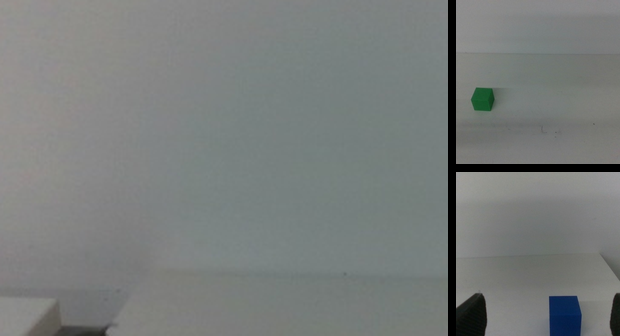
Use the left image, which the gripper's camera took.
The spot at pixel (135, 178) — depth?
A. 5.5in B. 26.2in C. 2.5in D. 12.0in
B
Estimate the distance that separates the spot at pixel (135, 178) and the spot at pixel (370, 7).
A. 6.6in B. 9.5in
B
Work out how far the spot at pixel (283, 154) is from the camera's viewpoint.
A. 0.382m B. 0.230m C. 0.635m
C
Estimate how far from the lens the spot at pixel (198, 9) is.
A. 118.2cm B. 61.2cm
B
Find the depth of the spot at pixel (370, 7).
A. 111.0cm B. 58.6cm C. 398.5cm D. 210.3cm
B
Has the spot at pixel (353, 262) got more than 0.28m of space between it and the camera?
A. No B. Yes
B
